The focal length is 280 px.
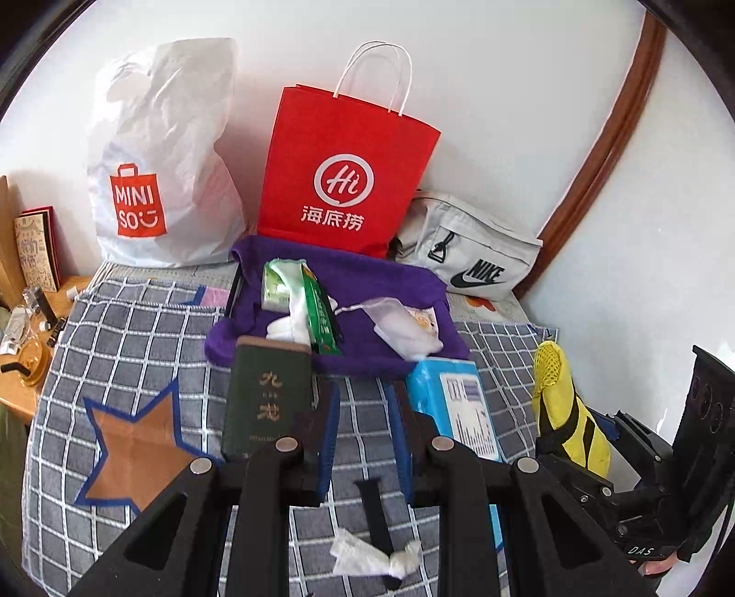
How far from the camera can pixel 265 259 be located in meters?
0.419

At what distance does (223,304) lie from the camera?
1.148ft

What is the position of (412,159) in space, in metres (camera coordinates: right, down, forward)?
(0.070, -0.230, 0.356)

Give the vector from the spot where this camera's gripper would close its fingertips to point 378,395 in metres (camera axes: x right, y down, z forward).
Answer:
(0.019, 0.060, 0.214)

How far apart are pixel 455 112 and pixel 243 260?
45.6cm

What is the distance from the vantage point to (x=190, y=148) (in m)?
0.222

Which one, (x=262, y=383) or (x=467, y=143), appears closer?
(x=262, y=383)

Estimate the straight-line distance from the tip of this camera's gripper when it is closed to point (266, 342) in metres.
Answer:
0.170

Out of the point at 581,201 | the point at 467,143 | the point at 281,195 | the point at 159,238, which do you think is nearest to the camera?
the point at 159,238

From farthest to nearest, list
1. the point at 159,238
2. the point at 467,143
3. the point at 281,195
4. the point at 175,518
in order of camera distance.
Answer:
1. the point at 467,143
2. the point at 281,195
3. the point at 159,238
4. the point at 175,518

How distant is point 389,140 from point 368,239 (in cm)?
17.0

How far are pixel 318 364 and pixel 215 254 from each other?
225mm

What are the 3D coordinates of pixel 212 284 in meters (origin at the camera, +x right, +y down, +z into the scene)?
(-0.216, -0.051, 0.364)

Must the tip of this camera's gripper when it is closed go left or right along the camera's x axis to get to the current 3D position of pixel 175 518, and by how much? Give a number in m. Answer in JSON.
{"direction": "left", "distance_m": 0.049}

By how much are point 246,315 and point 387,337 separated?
18.6 centimetres

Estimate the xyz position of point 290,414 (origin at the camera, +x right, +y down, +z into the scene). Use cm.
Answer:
(-6.3, 8.3, 23.1)

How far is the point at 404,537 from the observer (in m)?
0.232

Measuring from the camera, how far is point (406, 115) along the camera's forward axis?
1.308ft

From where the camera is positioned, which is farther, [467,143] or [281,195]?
[467,143]

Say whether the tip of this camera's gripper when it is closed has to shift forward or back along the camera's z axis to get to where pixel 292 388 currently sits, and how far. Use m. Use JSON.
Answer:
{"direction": "forward", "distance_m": 0.117}

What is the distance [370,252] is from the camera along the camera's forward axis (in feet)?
1.560

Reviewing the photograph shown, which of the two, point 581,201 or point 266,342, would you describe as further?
point 581,201

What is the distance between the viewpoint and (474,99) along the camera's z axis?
0.381 metres

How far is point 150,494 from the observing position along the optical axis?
0.172 meters

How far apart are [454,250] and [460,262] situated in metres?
0.026

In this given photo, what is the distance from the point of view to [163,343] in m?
0.279

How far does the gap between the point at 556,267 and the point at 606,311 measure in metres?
0.206
